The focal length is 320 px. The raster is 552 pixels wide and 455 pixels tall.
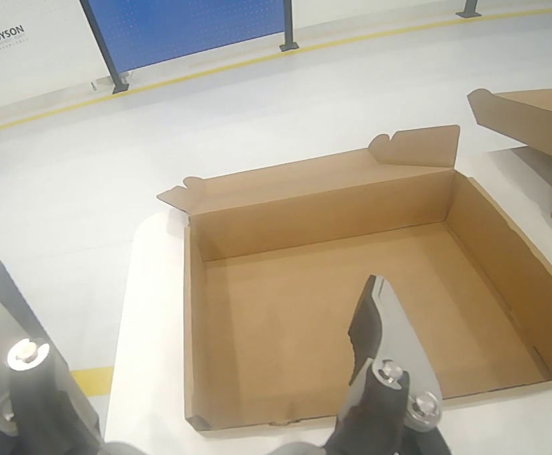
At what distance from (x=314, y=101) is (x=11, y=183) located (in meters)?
2.131

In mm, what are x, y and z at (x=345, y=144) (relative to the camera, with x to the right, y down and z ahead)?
(365, -447, 1888)

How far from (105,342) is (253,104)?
1.823m

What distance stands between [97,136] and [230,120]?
1000 millimetres

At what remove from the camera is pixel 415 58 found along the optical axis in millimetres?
2512

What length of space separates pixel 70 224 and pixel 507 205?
1.815 m

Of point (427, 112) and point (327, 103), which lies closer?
point (427, 112)

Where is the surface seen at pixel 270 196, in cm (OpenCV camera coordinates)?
(-0.8, -3.7, 40.5)

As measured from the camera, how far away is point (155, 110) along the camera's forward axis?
2.409 m

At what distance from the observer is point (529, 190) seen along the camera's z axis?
18.34 inches

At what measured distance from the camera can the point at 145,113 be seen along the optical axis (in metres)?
2.385

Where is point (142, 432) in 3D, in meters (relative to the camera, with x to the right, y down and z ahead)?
(-0.123, 0.193, 0.262)

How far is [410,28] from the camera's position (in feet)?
9.554

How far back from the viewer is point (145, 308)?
1.181ft

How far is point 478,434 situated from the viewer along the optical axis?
0.873 ft

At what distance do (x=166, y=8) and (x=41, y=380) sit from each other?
309.5 cm

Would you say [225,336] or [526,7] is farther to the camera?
[526,7]

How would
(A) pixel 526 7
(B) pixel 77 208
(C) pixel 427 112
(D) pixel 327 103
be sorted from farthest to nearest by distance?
(A) pixel 526 7, (D) pixel 327 103, (C) pixel 427 112, (B) pixel 77 208

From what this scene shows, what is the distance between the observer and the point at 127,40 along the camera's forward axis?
257.5 cm

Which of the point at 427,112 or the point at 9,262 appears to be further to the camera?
the point at 427,112

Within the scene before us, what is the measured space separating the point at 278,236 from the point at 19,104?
3510mm

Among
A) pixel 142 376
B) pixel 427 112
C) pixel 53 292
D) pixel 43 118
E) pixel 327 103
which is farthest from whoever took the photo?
pixel 43 118

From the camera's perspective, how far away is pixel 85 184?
1.842 m
